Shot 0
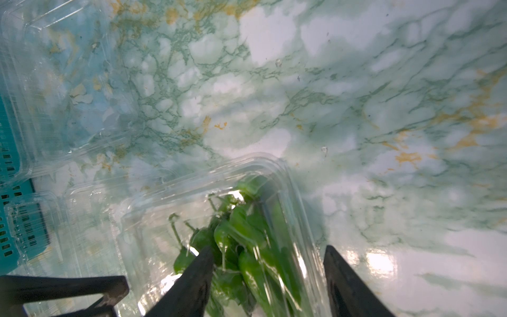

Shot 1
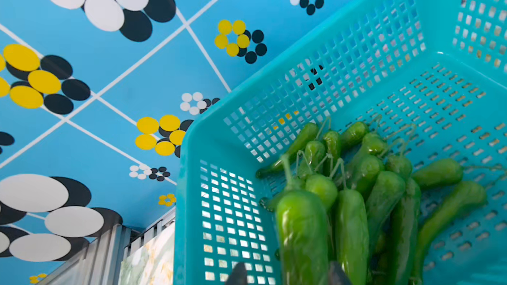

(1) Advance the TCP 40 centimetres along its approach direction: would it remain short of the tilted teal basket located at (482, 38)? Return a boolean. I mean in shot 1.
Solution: false
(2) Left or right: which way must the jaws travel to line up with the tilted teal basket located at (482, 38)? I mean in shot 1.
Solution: right
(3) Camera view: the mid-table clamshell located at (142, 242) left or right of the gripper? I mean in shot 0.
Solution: left
